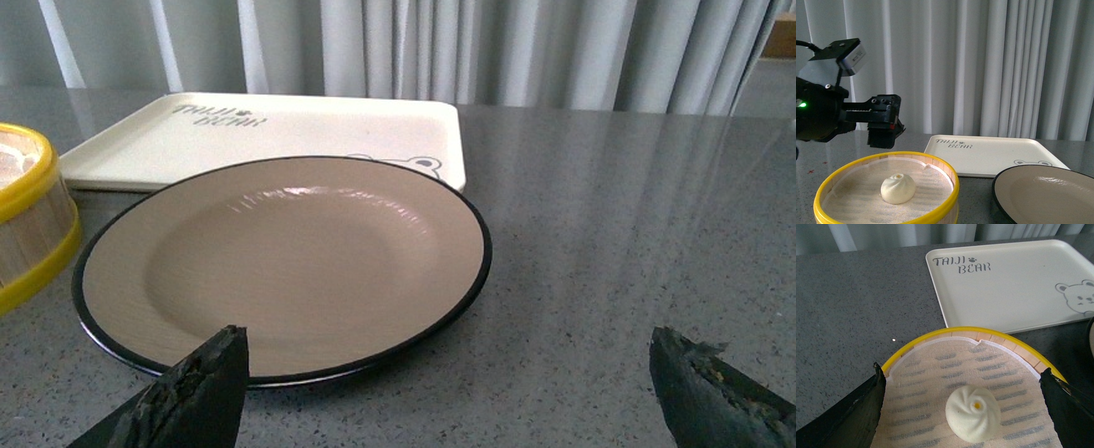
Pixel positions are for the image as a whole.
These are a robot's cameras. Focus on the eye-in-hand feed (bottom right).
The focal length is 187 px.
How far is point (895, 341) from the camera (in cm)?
29.3
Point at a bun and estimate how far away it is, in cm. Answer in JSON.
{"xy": [973, 413], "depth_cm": 17.4}
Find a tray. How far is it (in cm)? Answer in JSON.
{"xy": [1005, 285], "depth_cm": 39.4}
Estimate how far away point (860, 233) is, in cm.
42.5
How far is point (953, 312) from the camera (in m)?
0.33
